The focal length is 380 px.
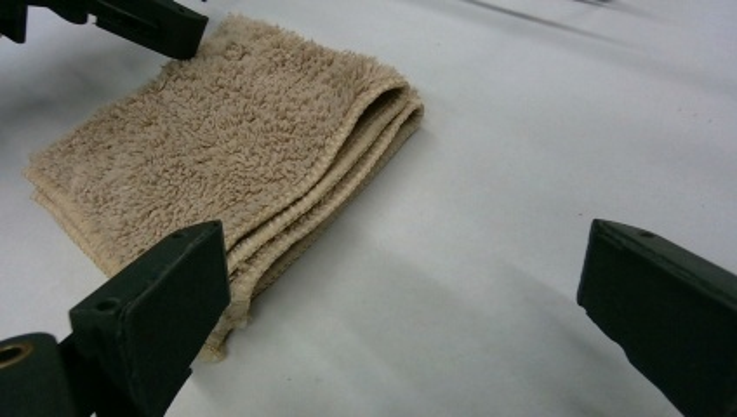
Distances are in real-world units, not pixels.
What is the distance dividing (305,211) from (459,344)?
65mm

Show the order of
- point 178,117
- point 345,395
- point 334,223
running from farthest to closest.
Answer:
1. point 178,117
2. point 334,223
3. point 345,395

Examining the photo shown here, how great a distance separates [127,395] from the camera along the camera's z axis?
0.059 meters

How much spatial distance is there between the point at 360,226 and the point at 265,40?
10.6 cm

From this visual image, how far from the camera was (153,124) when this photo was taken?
0.545ft

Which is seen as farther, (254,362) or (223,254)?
(254,362)

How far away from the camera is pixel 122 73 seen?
223mm

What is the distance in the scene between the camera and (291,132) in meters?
0.150

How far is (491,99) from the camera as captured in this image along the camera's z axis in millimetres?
161

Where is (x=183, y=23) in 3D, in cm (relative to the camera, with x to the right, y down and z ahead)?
(-9.0, -9.0, 18.2)

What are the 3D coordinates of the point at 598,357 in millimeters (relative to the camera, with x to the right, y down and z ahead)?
(65, 42, 105)

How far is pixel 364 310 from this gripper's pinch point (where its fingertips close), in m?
0.031

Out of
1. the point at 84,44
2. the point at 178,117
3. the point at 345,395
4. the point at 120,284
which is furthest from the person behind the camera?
the point at 84,44

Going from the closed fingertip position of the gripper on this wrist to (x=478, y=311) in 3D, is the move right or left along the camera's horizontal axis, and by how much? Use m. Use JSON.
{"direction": "right", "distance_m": 0.026}

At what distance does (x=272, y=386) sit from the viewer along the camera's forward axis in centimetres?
11.7

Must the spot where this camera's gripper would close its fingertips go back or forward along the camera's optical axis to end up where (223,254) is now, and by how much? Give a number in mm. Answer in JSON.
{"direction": "back", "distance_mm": 25}

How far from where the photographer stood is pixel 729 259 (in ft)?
0.367

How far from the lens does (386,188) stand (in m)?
0.147

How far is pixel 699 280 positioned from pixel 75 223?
0.622ft

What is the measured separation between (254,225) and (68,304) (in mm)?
88

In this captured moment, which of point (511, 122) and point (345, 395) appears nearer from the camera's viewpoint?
point (345, 395)

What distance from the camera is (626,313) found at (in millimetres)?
75

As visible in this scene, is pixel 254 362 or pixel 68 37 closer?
pixel 254 362

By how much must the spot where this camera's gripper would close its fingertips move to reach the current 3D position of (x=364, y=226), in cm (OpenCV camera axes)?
(-1.0, 0.0, 2.8)

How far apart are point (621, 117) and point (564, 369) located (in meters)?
0.099

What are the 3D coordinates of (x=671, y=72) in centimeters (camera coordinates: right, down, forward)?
(12.3, -5.5, 15.1)

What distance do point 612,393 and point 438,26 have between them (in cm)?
17.2
